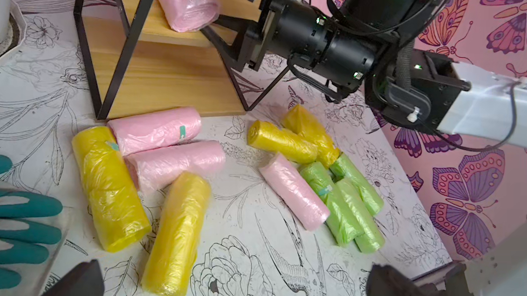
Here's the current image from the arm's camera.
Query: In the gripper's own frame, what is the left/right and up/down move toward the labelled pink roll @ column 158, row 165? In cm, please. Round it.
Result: The gripper should go 10 cm to the left and 13 cm down.
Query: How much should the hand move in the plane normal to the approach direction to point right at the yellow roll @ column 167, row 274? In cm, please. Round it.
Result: The in-plane displacement from the gripper axis to the yellow roll @ column 167, row 274 amounts to 8 cm to the left and 20 cm down.
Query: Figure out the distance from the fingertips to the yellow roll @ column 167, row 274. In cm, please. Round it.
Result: That's about 26 cm.
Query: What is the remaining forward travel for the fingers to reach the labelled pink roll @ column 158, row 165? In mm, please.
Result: That'd be 245 mm.
